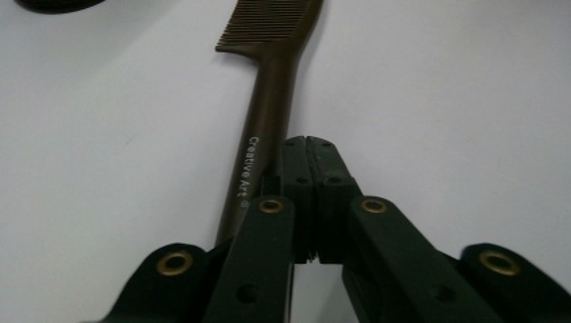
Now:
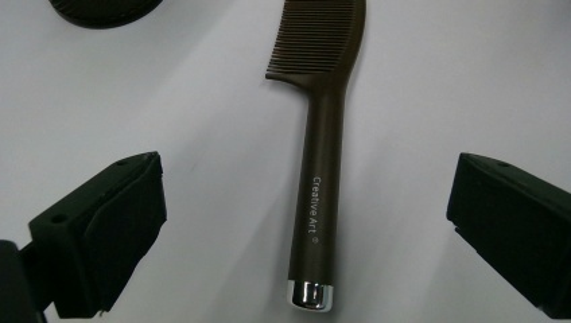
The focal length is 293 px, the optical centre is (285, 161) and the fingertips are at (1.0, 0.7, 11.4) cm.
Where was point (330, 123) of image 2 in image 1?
[277, 85]
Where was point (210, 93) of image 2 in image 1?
[158, 69]
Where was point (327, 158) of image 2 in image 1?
[271, 118]
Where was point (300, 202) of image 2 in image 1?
[238, 165]
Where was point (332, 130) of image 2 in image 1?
[278, 92]
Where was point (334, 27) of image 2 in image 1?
[291, 2]
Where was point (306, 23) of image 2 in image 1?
[262, 1]
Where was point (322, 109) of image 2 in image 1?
[269, 72]
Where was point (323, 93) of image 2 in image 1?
[272, 57]
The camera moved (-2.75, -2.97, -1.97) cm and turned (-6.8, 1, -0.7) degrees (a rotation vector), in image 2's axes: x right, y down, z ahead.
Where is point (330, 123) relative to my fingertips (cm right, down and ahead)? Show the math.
Match in image 1: (277, 85)
Lens distortion: small
With the camera's turn undone = (277, 85) rotated by (6.8, -1, 0.7) degrees = (273, 46)
Parallax in y = 46 - 123 = -77 px
Pixels from centre = 46 - 161 = -115 px
Depth = (focal length * move down - pixels from centre * move ahead) / parallax = (293 * (-2.97) - (-115) * (-1.97)) / (-77) = (-870.21 - 226.55) / (-77) = -1096.76 / (-77) = 14.2 cm
Right of the camera = (x - centre x) * depth / focal length = (330 - 285) * 14.2 / 293 = 2.2 cm
Down from the camera = (y - centre y) * depth / focal length = (123 - 161) * 14.2 / 293 = -1.8 cm
Offset = (right, down, depth) - fingertips = (2.2, -1.8, 14.2) - (1.0, 0.7, 11.4) = (1.2, -2.5, 2.8) cm
Is that point where the fingertips would close? no
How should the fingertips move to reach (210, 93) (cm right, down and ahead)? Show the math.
Match in image 1: (158, 69)
Lens distortion: small
With the camera's turn undone = (158, 69) rotated by (6.8, -1, 0.7) degrees = (147, 26)
Parallax in y = 26 - 93 = -67 px
Pixels from centre = 26 - 161 = -135 px
Depth = (focal length * move down - pixels from centre * move ahead) / parallax = (293 * (-2.97) - (-135) * (-1.97)) / (-67) = (-870.21 - 265.95) / (-67) = -1136.16 / (-67) = 17.0 cm
Right of the camera = (x - centre x) * depth / focal length = (210 - 285) * 17.0 / 293 = -4.4 cm
Down from the camera = (y - centre y) * depth / focal length = (93 - 161) * 17.0 / 293 = -3.9 cm
Offset = (right, down, depth) - fingertips = (-4.4, -3.9, 17.0) - (1.0, 0.7, 11.4) = (-5.4, -4.6, 5.6) cm
Is that point where the fingertips would close? no
